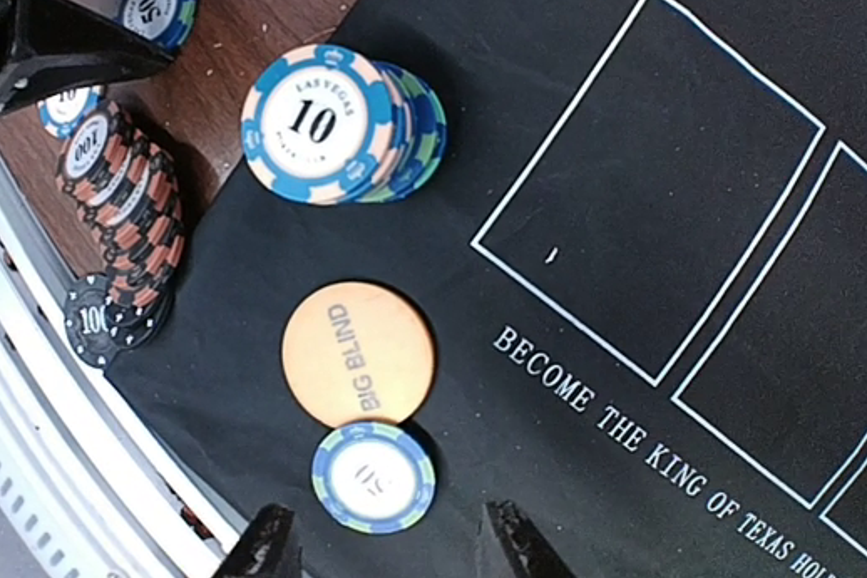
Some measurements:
1. What 3D move, in the hand's own frame, puts the fingertips on the blue chip at [61, 111]? No need to be exact. Use a full sentence.
Relative to the gripper's fingertips, the blue chip at [61, 111] is positioned 14 cm to the left, 5 cm up and 15 cm forward.
